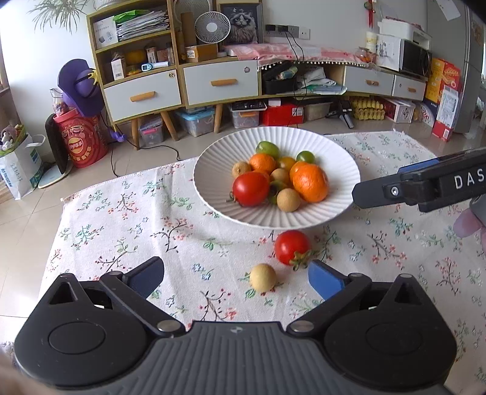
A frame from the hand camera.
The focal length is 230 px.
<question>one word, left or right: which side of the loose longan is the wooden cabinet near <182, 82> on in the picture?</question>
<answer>left</answer>
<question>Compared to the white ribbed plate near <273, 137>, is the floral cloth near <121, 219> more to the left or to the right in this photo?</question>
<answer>left</answer>
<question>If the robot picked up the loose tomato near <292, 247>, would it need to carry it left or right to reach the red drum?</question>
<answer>left</answer>
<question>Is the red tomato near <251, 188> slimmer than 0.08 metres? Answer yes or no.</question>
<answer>yes</answer>
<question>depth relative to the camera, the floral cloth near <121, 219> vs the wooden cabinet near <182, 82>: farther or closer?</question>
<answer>closer</answer>
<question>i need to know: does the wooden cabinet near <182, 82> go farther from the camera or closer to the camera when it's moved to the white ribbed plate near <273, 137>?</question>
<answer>closer</answer>
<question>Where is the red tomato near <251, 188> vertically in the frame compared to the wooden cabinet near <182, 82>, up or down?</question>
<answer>down</answer>
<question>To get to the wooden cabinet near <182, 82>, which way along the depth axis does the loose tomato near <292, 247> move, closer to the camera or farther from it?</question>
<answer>farther</answer>
